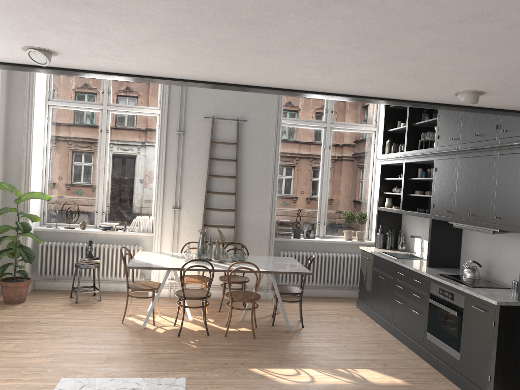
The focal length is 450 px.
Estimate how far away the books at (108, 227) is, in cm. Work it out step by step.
Edges: (99, 227), (115, 227)
Real size ≈ 25.8 cm
Apparent size = 115 − 99 = 16 px
Depth = focal length × real size / apparent size = 450 × 25.8 / 16 = 725.6 cm
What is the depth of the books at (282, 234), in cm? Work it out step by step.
Edges: (275, 234), (292, 234)
Real size ≈ 28.3 cm
Apparent size = 292 − 275 = 17 px
Depth = focal length × real size / apparent size = 450 × 28.3 / 17 = 749.1 cm
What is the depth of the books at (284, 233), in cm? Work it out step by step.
Edges: (275, 233), (292, 233)
Real size ≈ 28.1 cm
Apparent size = 292 − 275 = 17 px
Depth = focal length × real size / apparent size = 450 × 28.1 / 17 = 743.8 cm
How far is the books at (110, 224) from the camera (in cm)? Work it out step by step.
Edges: (100, 224), (119, 224)
Real size ≈ 29.8 cm
Apparent size = 119 − 100 = 19 px
Depth = focal length × real size / apparent size = 450 × 29.8 / 19 = 705.8 cm
